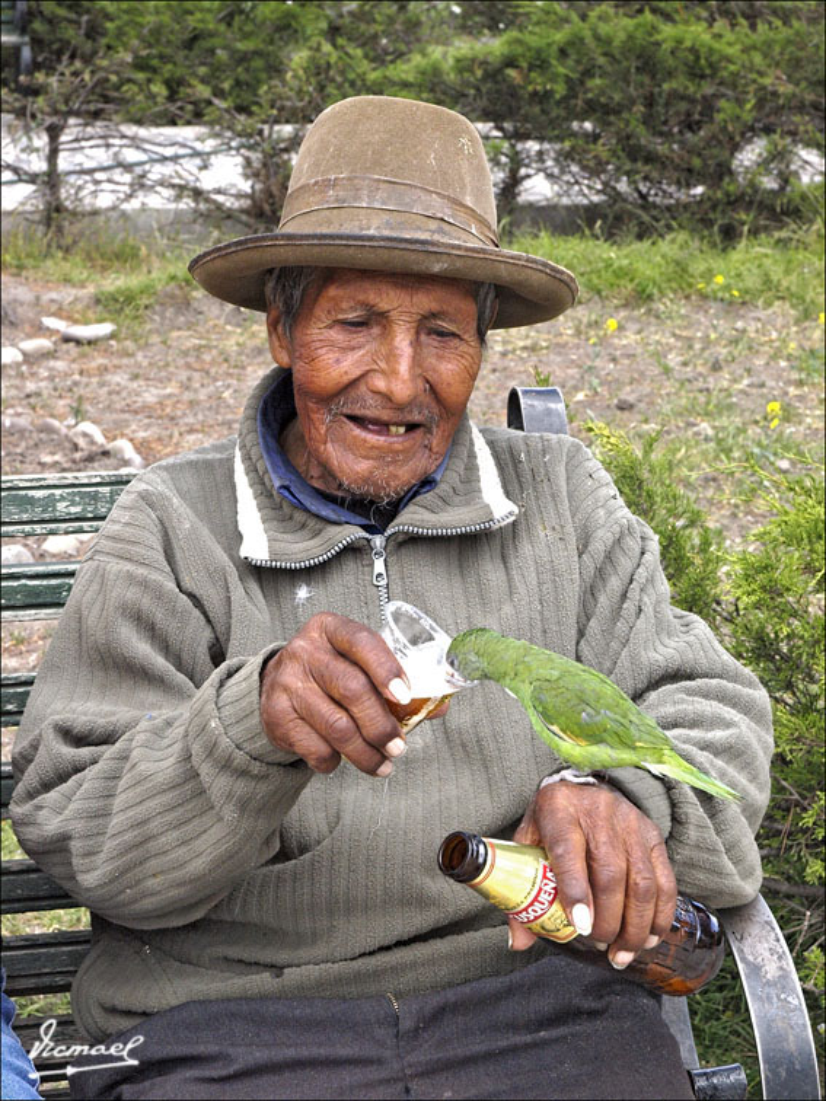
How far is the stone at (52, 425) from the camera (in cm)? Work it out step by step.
Opposite edges: (36, 423), (68, 432)
Actual size ~ 14.6 cm
Apparent size = sqrt((68 - 36)**2 + (432 - 423)**2) = 33 px
Focal length ~ 1390 px
Depth = focal length * actual size / apparent size = 1390 * 14.6 / 33 = 615.0 cm
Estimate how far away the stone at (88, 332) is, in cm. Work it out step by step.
Opposite edges: (60, 335), (116, 331)
Actual size ~ 29.6 cm
Apparent size = sqrt((116 - 60)**2 + (335 - 331)**2) = 56 px
Depth = focal length * actual size / apparent size = 1390 * 29.6 / 56 = 734.7 cm
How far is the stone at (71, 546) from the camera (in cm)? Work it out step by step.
Opposite edges: (40, 548), (88, 545)
Actual size ~ 19.2 cm
Apparent size = sqrt((88 - 40)**2 + (548 - 545)**2) = 48 px
Depth = focal length * actual size / apparent size = 1390 * 19.2 / 48 = 556.0 cm
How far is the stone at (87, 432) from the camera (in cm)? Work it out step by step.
Opposite edges: (69, 433), (106, 439)
Actual size ~ 16.6 cm
Apparent size = sqrt((106 - 69)**2 + (439 - 433)**2) = 37 px
Depth = focal length * actual size / apparent size = 1390 * 16.6 / 37 = 623.6 cm
